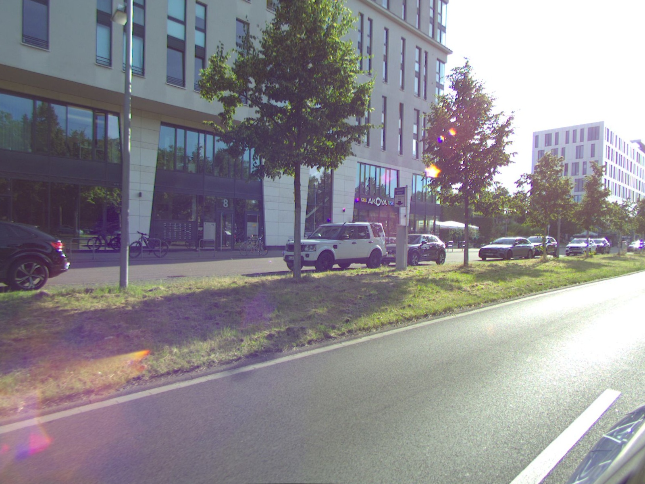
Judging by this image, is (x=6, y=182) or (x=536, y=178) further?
(x=536, y=178)

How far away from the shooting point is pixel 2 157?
16.4 m

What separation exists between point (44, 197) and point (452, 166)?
18.4 metres

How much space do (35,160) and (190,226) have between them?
8113 mm

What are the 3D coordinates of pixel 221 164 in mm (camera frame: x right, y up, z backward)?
(-12982, 9564, -50664)

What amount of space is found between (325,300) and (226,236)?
19067 millimetres

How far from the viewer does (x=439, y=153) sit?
57.3ft

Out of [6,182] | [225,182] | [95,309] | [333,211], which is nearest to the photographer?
[95,309]

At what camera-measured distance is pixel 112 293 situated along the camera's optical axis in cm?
779

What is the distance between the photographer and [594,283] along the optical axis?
1433cm

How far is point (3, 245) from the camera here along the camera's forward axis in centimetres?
802

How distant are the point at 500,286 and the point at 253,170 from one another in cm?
749

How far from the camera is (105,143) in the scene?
63.4 ft

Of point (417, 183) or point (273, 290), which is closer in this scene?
point (273, 290)

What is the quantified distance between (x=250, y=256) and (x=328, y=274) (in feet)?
30.3

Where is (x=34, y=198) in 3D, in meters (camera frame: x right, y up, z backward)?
(-13.07, 1.89, -17.31)

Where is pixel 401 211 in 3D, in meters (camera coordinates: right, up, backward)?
(7.14, 2.71, -36.97)

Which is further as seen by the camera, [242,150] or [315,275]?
[315,275]

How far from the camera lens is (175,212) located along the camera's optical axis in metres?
30.3

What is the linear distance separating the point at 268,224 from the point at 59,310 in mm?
20036

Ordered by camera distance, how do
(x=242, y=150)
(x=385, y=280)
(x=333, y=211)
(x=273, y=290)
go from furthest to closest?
(x=333, y=211)
(x=385, y=280)
(x=242, y=150)
(x=273, y=290)

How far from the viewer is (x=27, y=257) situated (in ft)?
28.0

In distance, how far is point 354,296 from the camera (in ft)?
30.0
